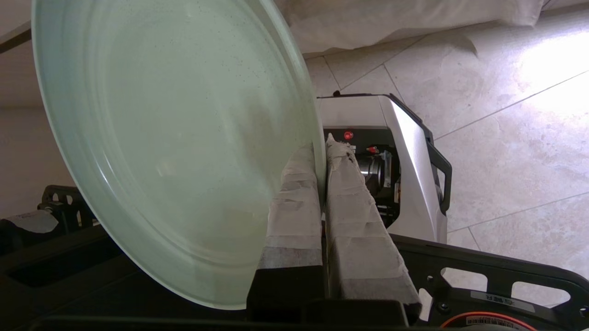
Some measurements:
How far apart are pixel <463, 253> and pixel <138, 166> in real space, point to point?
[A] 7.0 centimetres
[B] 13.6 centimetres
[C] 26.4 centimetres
C
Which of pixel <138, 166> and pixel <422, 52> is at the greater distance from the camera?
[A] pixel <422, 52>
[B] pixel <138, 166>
A
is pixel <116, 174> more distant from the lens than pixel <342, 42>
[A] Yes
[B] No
B
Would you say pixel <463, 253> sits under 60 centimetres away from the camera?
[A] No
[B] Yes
B
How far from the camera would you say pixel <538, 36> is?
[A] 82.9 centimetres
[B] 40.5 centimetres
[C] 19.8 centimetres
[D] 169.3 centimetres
A
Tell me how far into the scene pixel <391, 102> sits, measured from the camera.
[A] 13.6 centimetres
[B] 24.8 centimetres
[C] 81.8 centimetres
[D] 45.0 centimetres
C
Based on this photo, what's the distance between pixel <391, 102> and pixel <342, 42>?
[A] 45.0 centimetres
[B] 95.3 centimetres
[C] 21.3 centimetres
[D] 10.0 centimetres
C
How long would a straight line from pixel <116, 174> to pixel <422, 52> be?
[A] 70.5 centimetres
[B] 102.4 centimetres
B
